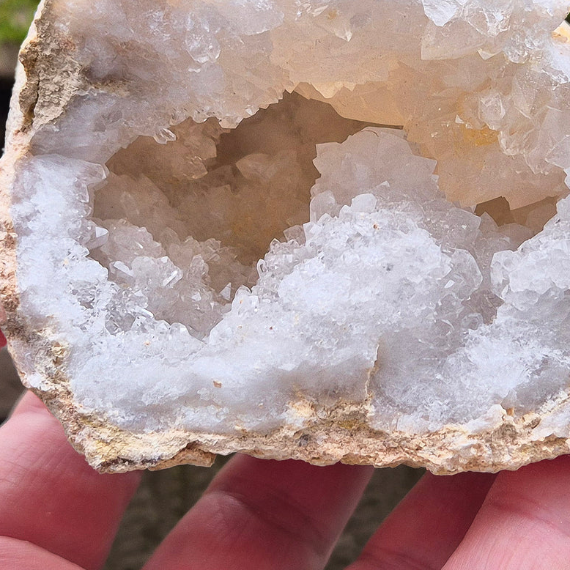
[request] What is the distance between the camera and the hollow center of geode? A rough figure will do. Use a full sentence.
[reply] The depth of the hollow center of geode is 20 centimeters.
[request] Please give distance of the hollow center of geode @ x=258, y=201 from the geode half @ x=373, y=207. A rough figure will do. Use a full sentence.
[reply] The geode half @ x=373, y=207 lies at a distance from the hollow center of geode @ x=258, y=201 of about 3 centimeters.
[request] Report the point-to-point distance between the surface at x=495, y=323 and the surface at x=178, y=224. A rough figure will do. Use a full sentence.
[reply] The distance of the surface at x=495, y=323 from the surface at x=178, y=224 is about 5 centimeters.
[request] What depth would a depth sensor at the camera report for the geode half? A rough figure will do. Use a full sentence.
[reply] The distance from the camera to the geode half is 17 centimeters.
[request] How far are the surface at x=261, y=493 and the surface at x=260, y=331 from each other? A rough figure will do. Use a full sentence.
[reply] Going straight from the surface at x=261, y=493 to the surface at x=260, y=331 covers 6 centimeters.
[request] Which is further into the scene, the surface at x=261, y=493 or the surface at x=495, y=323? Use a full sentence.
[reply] From the camera's viewpoint, the farther of the surface at x=261, y=493 and the surface at x=495, y=323 is the surface at x=261, y=493.
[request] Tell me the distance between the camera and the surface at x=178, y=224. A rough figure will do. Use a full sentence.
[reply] The surface at x=178, y=224 has a depth from the camera of 19 centimeters.
